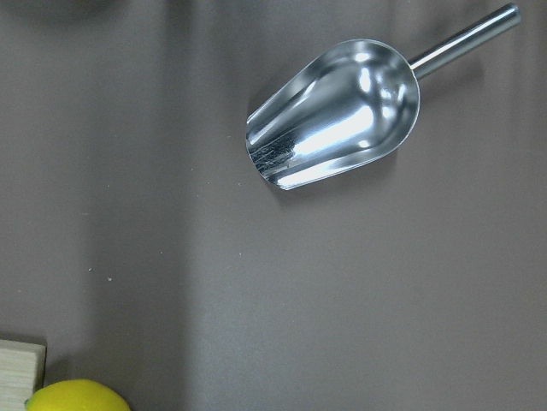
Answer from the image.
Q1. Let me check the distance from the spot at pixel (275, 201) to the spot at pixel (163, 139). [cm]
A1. 11.2

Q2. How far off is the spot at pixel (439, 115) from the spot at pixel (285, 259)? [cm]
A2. 19.0

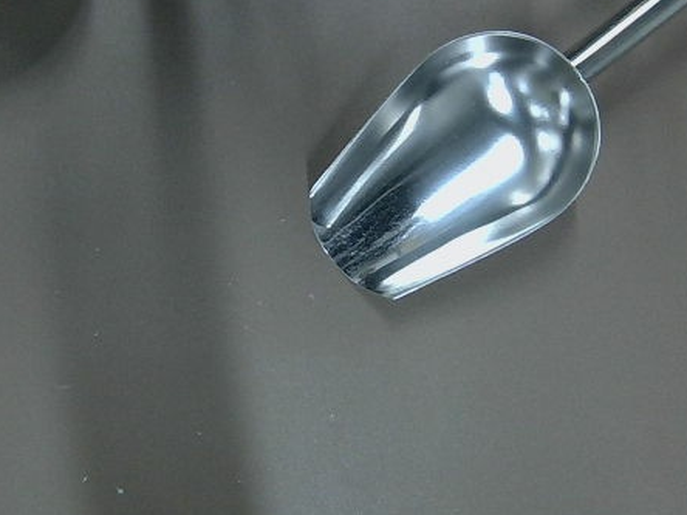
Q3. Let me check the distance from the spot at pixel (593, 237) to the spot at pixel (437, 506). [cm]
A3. 16.1

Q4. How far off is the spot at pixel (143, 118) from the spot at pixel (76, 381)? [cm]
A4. 14.2

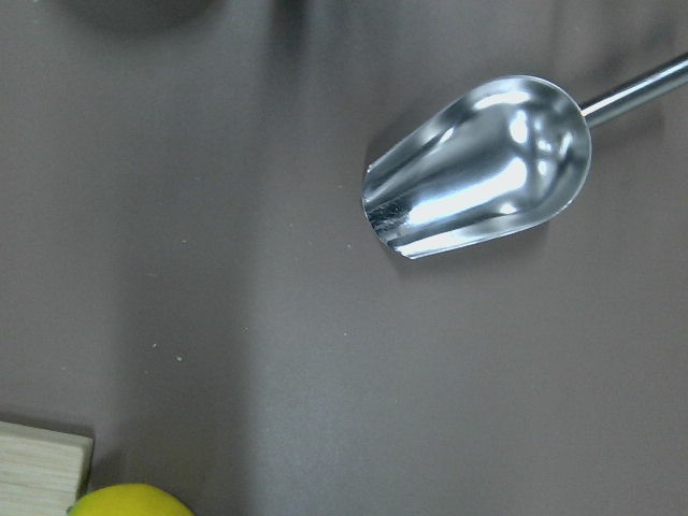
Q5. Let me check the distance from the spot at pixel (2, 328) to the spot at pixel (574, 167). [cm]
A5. 39.6

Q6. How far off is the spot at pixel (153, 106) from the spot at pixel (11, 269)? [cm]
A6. 14.7

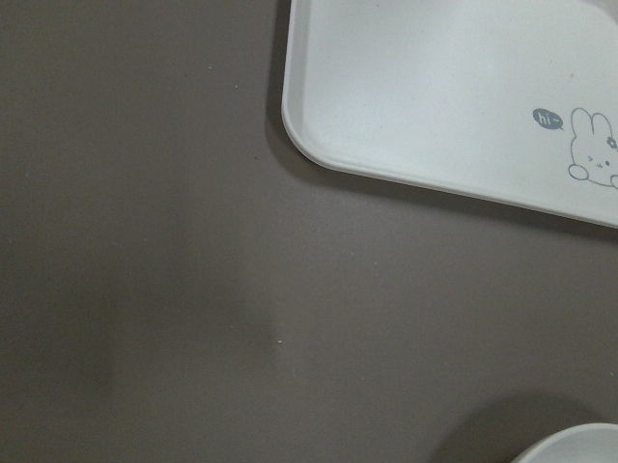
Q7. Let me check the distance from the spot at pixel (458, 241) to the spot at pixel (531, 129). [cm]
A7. 11.3

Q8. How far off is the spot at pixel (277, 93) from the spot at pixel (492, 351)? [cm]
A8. 19.8

